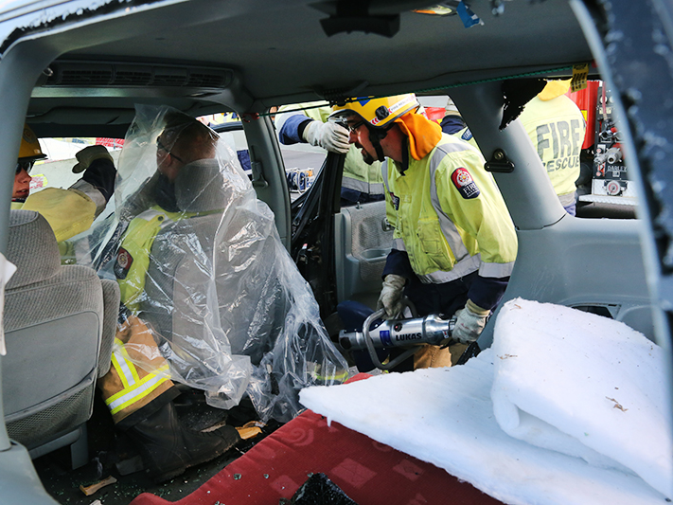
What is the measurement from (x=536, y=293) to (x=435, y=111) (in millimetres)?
4099

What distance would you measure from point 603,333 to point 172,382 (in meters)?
1.72

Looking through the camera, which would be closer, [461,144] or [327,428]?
[327,428]

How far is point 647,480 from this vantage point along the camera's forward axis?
2.48 feet

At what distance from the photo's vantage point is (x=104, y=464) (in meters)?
2.09

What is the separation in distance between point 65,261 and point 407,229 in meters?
1.73

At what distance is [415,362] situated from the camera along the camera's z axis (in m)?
3.00

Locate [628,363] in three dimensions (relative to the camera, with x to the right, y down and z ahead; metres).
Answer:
(0.57, 0.22, 1.00)

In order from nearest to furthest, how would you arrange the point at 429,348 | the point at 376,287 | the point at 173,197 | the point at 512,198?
the point at 512,198, the point at 173,197, the point at 429,348, the point at 376,287

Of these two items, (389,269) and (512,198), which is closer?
(512,198)

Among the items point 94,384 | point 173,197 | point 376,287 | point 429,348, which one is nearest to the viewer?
point 94,384

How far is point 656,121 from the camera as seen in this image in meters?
0.43

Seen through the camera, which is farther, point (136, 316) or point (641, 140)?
point (136, 316)

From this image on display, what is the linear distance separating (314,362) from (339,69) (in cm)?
152

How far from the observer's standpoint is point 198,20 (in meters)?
0.72

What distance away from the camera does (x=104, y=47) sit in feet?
5.11

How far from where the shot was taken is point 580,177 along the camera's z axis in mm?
5629

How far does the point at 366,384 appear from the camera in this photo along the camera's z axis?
1.18 metres

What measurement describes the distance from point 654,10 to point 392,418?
0.79 meters

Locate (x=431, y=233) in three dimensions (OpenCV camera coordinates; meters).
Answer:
(0.49, -0.10, 2.67)

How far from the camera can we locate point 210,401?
226cm

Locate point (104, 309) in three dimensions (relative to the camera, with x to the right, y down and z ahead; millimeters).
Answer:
(-830, 203, 1823)

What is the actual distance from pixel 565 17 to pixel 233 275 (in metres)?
1.76
